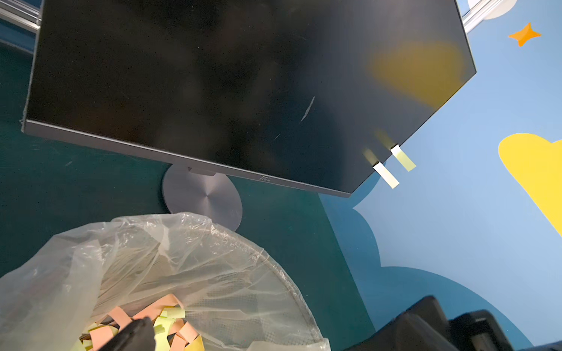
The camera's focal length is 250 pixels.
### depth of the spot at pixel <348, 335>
657 millimeters

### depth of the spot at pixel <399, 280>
791 millimeters

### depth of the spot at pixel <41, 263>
138 millimeters

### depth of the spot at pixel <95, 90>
229 millimeters

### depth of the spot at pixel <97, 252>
149 millimeters

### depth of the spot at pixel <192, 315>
276 millimeters

